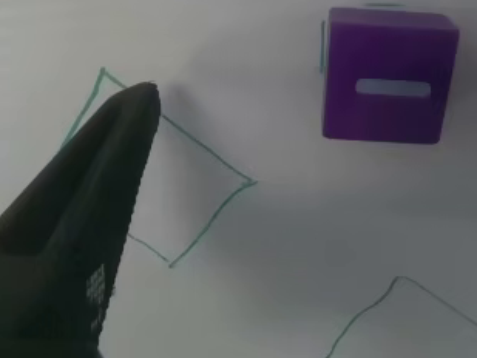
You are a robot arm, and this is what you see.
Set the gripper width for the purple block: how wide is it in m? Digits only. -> 0.029
